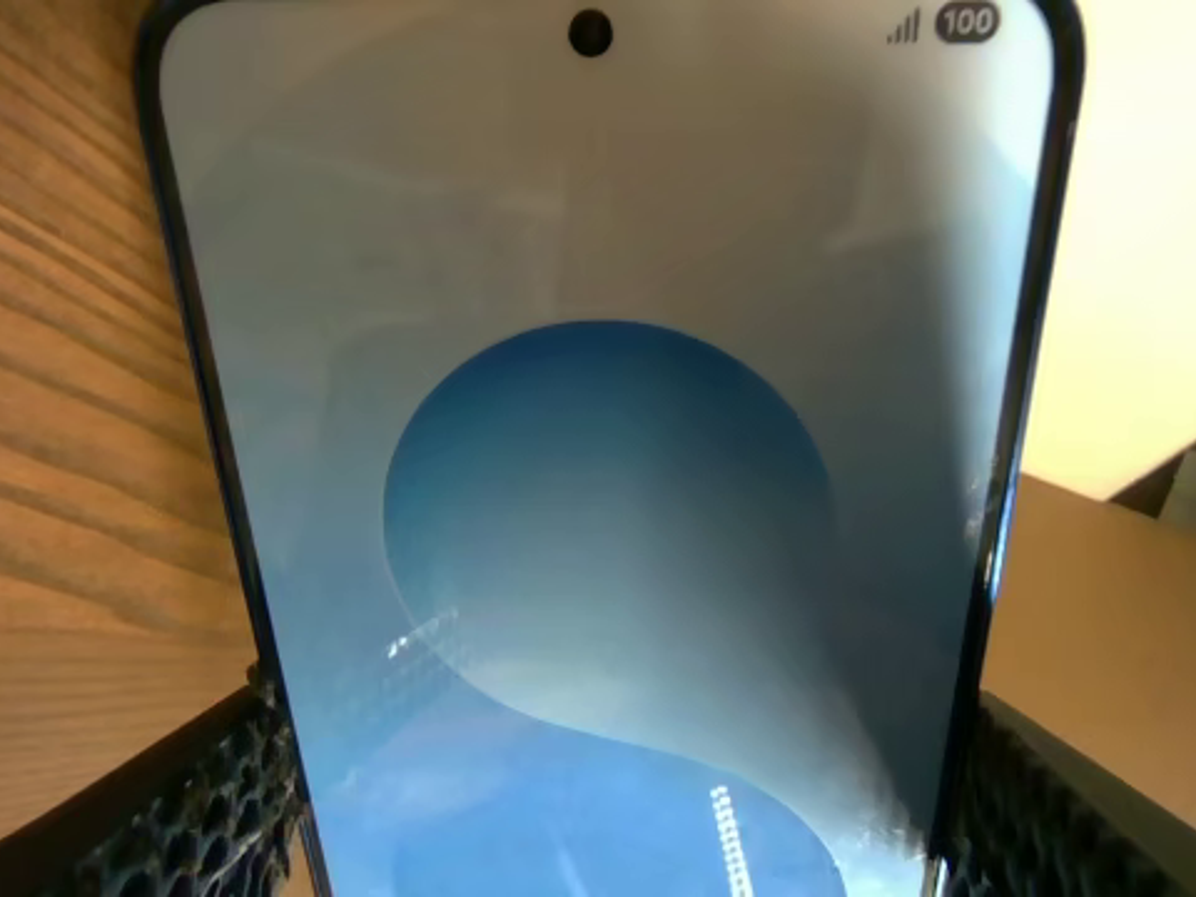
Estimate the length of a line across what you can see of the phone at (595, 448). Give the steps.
Actual size: about 7.7 cm
Endpoints: (215, 448), (1017, 448)
Size in the image = 1017 - 215 = 802 px
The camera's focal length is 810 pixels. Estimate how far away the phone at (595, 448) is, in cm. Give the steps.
Distance = focal length * actual size / size in the image = 810 * 7.7 / 802 = 7.8 cm
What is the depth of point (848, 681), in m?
0.084
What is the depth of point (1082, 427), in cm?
69.8
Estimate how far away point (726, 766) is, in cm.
8.8
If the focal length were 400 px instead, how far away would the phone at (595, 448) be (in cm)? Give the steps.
Distance = focal length * actual size / size in the image = 400 * 7.7 / 802 = 3.8 cm
